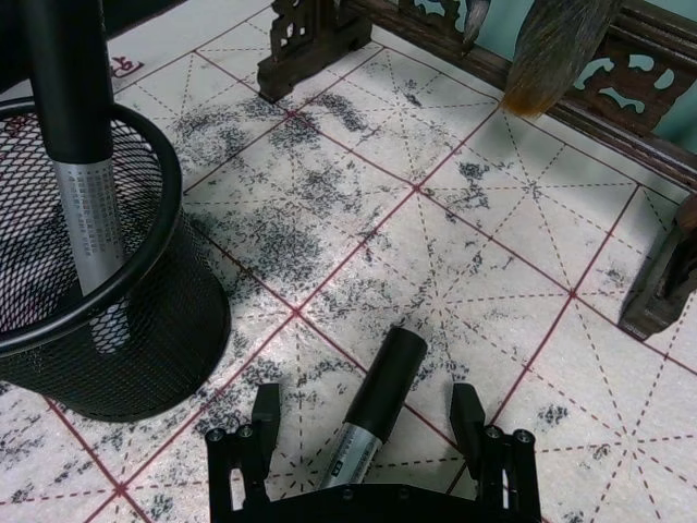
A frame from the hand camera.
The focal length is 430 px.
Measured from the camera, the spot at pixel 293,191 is 24.3 centimetres away.
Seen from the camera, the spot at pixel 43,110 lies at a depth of 12.1 centimetres.
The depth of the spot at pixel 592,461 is 17.7 centimetres.
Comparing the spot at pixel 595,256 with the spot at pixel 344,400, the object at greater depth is the spot at pixel 595,256.
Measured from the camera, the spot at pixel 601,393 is 19.1 centimetres away.
